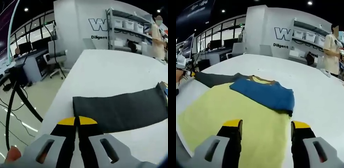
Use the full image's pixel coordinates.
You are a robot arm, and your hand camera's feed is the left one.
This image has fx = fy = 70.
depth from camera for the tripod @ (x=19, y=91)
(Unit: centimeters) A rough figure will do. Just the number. 28
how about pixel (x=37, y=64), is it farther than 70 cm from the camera Yes
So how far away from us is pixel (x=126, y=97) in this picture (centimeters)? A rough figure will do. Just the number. 19
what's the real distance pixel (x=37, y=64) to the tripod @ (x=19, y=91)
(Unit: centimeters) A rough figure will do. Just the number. 144
